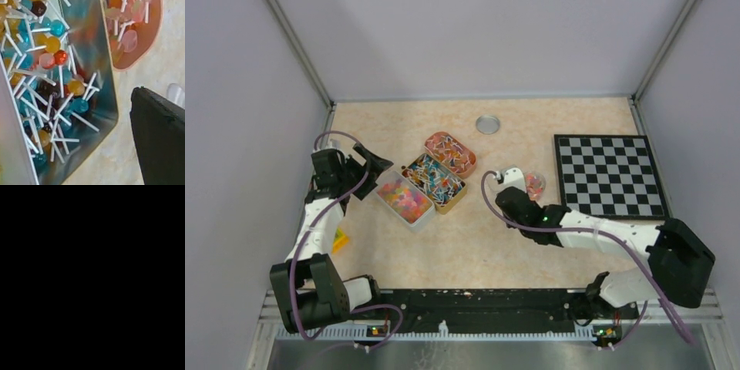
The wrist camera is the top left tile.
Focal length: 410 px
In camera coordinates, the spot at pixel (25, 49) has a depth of 31.7 centimeters.
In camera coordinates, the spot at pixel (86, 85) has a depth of 37.6 centimeters.
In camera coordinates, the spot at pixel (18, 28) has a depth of 30.5 centimeters.
